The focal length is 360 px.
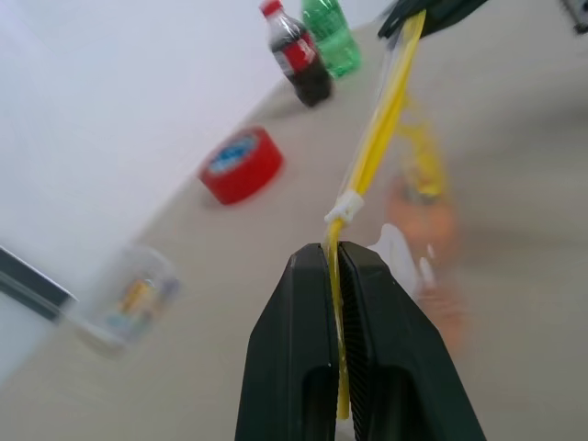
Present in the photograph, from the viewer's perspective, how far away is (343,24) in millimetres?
535

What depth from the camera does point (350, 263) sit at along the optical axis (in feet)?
0.264

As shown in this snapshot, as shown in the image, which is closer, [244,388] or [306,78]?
[244,388]

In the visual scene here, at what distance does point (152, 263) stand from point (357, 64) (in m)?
0.425

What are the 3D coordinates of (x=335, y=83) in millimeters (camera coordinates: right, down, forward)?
(66, -220, 568)

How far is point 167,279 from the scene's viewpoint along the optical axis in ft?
1.290

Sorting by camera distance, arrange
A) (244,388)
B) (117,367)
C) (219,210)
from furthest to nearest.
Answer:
1. (219,210)
2. (117,367)
3. (244,388)

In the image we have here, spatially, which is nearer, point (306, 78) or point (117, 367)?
point (117, 367)

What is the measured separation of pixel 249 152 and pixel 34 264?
49.9cm

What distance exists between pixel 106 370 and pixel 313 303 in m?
0.365

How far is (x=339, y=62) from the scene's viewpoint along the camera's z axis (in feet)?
1.835

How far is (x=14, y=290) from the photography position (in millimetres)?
623

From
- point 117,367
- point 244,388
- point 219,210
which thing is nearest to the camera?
point 244,388

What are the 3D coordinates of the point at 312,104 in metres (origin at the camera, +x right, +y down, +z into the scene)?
(0.028, -0.179, 0.547)

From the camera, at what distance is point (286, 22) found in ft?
1.580

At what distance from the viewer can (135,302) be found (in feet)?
1.280

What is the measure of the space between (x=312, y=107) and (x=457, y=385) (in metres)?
0.534

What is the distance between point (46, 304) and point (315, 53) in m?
0.639

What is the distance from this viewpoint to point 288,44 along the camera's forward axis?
0.484 m

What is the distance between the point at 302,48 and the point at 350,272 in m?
0.481

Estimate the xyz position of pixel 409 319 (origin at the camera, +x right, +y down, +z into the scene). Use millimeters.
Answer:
(21, 17, 65)

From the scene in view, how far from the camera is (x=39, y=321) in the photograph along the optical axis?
2.131ft
